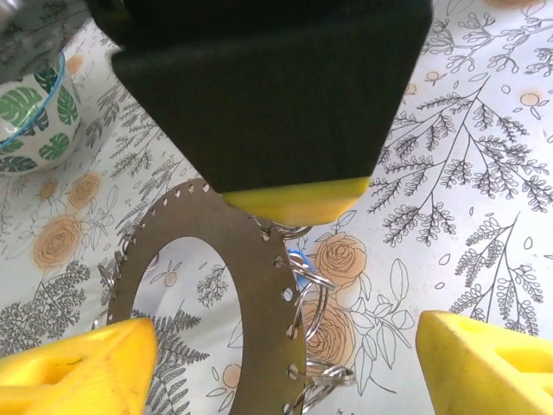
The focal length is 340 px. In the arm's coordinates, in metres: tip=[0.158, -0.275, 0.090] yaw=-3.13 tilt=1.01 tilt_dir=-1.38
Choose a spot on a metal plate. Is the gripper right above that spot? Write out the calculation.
Metal plate: pixel (191, 211)
Going straight down, the gripper lands at: (297, 338)
Offset right in the image ≈ -0.050 m
Offset up in the image ≈ 0.060 m
Image right, in the arm's axes = (cos(yaw), sin(yaw)) = (cos(-3.13), sin(-3.13)) = (-1.000, -0.012)
Image up, in the arm's axes = (-sin(yaw), cos(yaw)) = (0.012, -1.000)
Move = offset right * image right + offset up * image up = -0.050 * (-1.000, -0.012) + 0.060 * (0.012, -1.000) = (0.051, -0.059) m
Goal = tip + move = (0.158, -0.275) + (0.051, -0.059) = (0.209, -0.334) m
Distance to move = sqrt(0.051^2 + (-0.059)^2) = 0.078 m
Lined up (within 0.02 m)? 0.078 >= 0.02, so no
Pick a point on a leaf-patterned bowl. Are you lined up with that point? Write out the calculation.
Leaf-patterned bowl: pixel (33, 147)
Going straight down, the gripper lands at: (297, 338)
Offset right in the image ≈ -0.188 m
Offset up in the image ≈ 0.136 m
Image right, in the arm's axes = (cos(yaw), sin(yaw)) = (cos(-3.13), sin(-3.13)) = (-1.000, -0.012)
Image up, in the arm's axes = (-sin(yaw), cos(yaw)) = (0.012, -1.000)
Move = offset right * image right + offset up * image up = -0.188 * (-1.000, -0.012) + 0.136 * (0.012, -1.000) = (0.190, -0.134) m
Goal = tip + move = (0.158, -0.275) + (0.190, -0.134) = (0.348, -0.409) m
Distance to move = sqrt(0.190^2 + (-0.134)^2) = 0.232 m
Lined up (within 0.02 m)? 0.232 >= 0.02, so no
